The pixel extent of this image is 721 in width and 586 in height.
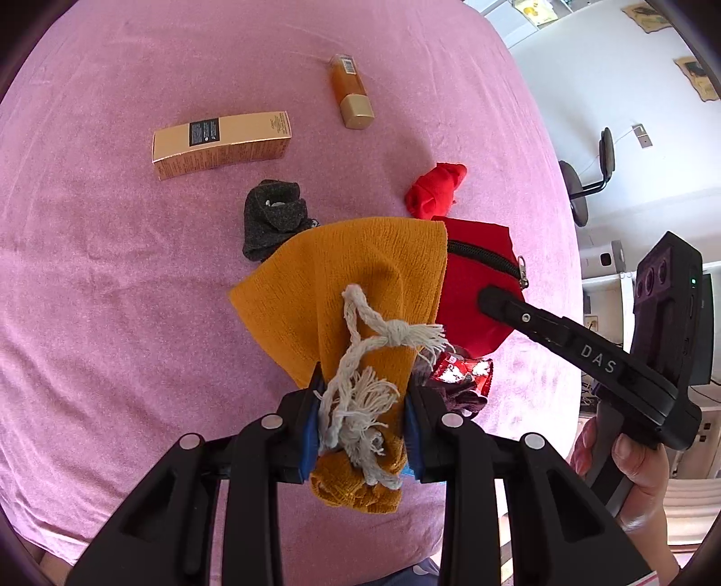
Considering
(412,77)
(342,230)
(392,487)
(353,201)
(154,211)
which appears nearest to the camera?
(392,487)

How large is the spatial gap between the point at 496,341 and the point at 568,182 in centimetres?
143.8

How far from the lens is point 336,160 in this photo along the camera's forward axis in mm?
261

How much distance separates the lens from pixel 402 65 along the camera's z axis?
0.329m

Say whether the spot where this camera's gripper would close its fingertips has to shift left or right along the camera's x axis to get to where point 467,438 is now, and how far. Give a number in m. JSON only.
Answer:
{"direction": "right", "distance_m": 0.030}

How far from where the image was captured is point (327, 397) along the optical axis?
91 millimetres

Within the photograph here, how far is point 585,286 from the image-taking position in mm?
1017

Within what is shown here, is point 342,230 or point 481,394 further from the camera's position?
point 481,394

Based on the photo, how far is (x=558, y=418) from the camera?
42.0 cm

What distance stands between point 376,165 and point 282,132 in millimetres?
116

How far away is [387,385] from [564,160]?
210.1cm

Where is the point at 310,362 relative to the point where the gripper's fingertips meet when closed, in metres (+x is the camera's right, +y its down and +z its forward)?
(-0.022, -0.008, -0.012)

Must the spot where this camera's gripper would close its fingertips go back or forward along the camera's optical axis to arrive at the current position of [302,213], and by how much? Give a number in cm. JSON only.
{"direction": "forward", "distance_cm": 7.0}

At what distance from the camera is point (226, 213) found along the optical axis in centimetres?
21.1

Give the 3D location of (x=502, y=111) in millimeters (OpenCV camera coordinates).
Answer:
(320, -425, 459)

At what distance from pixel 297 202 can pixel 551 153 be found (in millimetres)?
807

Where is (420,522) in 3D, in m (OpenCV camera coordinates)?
(0.075, 0.277, 0.260)

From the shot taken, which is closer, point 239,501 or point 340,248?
point 239,501

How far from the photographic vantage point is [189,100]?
193 millimetres

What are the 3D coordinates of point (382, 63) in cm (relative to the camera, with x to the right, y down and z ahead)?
(3.4, -36.1, 30.9)

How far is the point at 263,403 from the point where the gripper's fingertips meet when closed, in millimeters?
124

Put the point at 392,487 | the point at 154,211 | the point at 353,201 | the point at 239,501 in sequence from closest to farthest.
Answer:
the point at 239,501 < the point at 392,487 < the point at 154,211 < the point at 353,201

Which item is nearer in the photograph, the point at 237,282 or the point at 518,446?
the point at 518,446

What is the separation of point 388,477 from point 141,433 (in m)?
0.211

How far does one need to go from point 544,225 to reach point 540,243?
0.055 metres

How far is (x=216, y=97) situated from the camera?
207 millimetres

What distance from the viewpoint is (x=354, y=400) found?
92 mm
